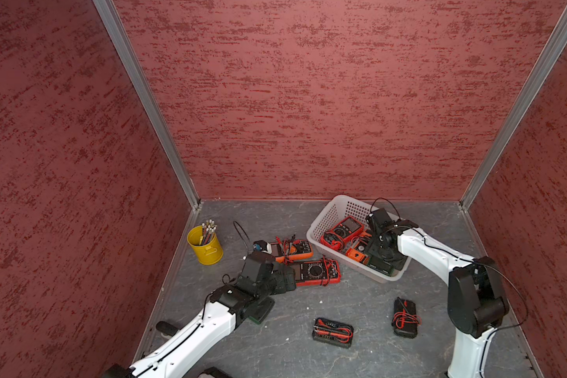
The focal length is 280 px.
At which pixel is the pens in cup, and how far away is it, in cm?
(209, 226), 91.2 cm
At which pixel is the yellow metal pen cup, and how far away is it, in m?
(210, 253), 0.972 m
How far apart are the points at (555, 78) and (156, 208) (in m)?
1.301
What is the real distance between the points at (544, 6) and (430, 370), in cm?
102.2
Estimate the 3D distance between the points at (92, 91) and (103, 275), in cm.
46.1
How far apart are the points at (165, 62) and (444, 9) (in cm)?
79.0
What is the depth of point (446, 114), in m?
0.963
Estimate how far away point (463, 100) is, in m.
0.921
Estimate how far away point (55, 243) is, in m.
0.605
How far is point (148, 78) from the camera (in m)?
0.876
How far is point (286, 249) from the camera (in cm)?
100.0
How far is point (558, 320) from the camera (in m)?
0.795
